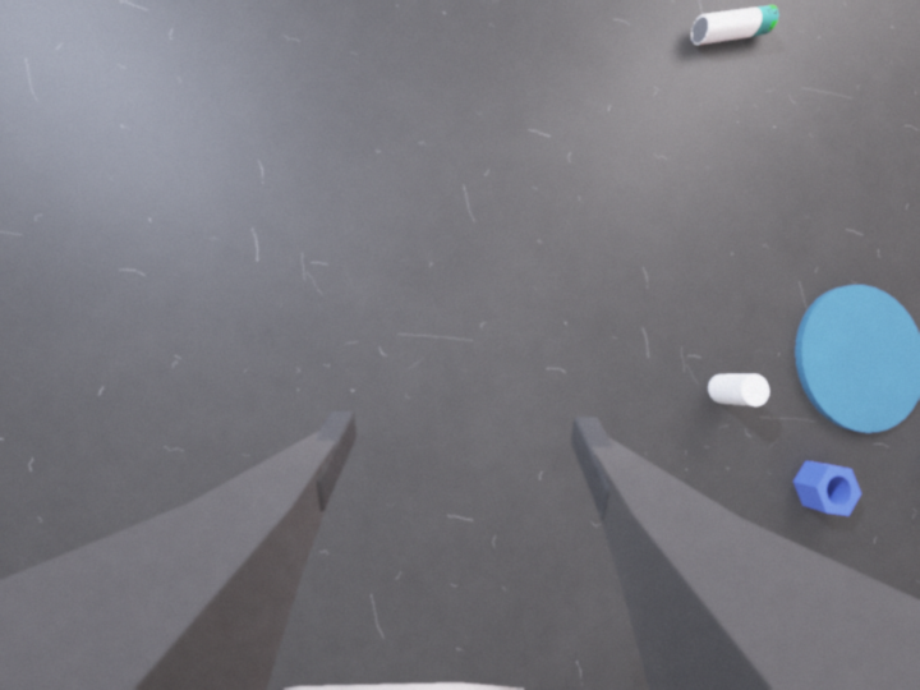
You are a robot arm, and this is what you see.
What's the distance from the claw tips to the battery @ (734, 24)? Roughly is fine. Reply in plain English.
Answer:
Measured from the fingertips, the battery @ (734, 24) is 31 centimeters away.
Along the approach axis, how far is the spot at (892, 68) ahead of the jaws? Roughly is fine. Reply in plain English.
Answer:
Measured along the approach axis, the fingertips are short of the spot at (892, 68) by 25 centimeters.
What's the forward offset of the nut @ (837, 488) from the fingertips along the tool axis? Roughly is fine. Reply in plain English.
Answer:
The gripper's remaining advance to be level with the nut @ (837, 488) is 12 centimeters.
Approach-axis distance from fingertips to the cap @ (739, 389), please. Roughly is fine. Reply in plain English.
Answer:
The gripper's remaining advance to be level with the cap @ (739, 389) is 12 centimeters.
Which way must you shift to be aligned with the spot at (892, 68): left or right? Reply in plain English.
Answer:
The lateral correction needed for the spot at (892, 68) is to the right.
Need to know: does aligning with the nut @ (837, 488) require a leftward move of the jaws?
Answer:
nope
